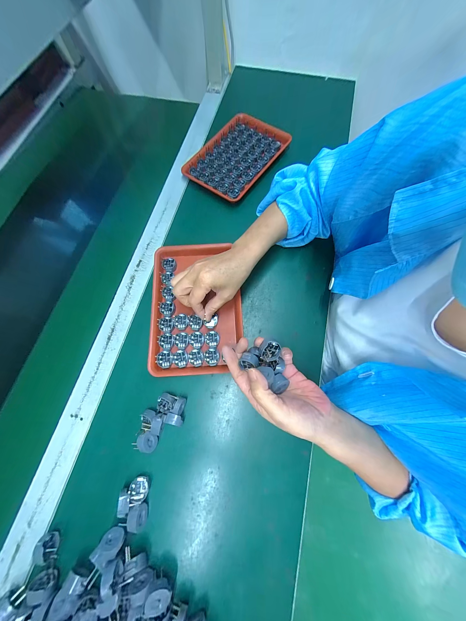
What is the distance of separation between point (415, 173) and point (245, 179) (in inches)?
13.33

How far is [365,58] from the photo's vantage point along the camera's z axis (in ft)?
2.040

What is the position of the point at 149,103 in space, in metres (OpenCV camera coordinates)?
(-0.266, -0.657, 0.638)

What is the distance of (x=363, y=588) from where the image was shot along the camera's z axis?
840mm

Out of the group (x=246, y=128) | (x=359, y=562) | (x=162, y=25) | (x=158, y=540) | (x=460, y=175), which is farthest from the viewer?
(x=359, y=562)

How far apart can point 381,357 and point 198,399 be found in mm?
275

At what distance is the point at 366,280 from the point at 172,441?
0.369 metres

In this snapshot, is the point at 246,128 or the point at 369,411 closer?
the point at 369,411

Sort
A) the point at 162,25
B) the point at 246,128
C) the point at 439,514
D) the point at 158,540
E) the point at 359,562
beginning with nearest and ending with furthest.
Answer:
the point at 439,514, the point at 158,540, the point at 246,128, the point at 162,25, the point at 359,562

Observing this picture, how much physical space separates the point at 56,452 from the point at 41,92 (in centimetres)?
92.6

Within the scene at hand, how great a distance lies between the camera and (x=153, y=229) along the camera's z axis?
42.7cm

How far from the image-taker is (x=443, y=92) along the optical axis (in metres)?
0.175

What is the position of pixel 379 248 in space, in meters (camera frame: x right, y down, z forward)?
(0.181, -0.077, 0.249)

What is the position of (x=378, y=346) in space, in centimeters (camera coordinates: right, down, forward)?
(19.4, 4.9, 26.8)

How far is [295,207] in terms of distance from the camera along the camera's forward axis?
1.076 ft

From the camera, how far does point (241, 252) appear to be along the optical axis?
308 mm

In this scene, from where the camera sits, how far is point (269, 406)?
220 mm

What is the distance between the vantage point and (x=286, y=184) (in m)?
0.326

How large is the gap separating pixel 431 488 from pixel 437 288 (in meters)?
0.204

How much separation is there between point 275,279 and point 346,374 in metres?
0.200

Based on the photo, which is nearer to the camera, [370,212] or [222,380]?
[370,212]

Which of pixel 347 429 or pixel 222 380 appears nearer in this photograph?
pixel 347 429

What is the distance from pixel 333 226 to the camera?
0.306 m
